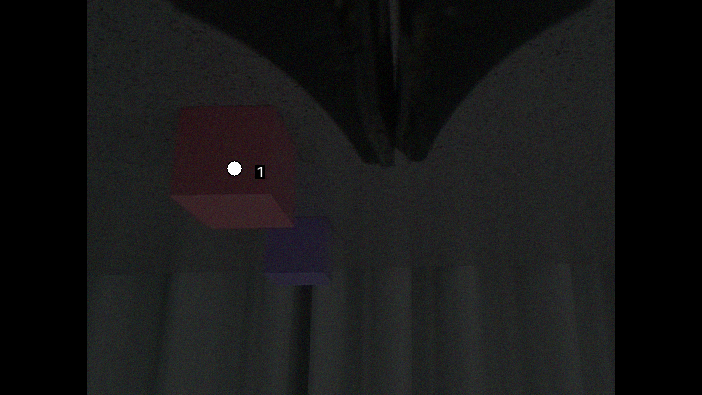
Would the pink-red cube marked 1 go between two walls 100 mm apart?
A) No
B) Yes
B) Yes

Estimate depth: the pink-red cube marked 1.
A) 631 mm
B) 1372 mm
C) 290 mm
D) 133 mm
C) 290 mm

